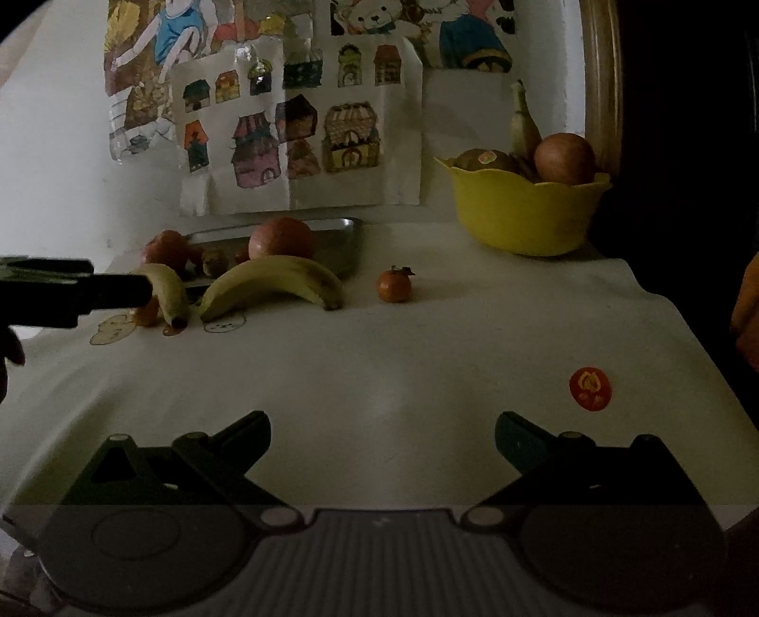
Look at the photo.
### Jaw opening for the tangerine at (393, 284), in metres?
0.03 m

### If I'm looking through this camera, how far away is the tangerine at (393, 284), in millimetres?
296 mm

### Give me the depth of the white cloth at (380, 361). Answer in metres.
0.24 m

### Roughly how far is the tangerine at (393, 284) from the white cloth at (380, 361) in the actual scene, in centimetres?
8 cm

